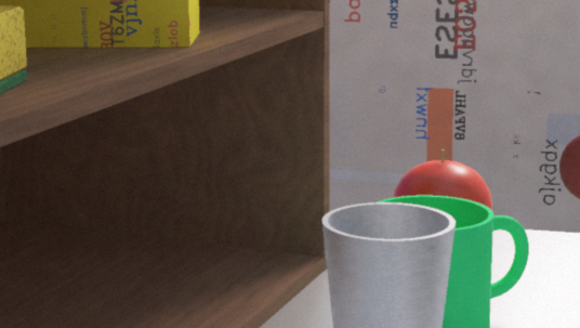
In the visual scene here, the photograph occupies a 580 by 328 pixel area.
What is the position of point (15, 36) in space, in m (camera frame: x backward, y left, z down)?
(-0.612, 0.136, -0.063)

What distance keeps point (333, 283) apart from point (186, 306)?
0.190 meters

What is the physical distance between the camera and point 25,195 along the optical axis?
3.407ft

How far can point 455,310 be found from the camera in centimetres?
79.1

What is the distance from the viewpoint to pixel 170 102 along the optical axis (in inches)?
38.03

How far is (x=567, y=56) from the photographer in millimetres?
1352

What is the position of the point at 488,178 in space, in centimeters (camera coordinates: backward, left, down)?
(-140.5, -22.4, 1.6)

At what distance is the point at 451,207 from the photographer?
2.785 feet

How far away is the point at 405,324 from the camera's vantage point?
0.670 metres

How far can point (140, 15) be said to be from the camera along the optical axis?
731mm

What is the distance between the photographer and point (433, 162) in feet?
3.216

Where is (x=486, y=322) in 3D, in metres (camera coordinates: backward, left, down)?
(-0.813, -0.128, 0.103)

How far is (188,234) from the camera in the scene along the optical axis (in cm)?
98.7
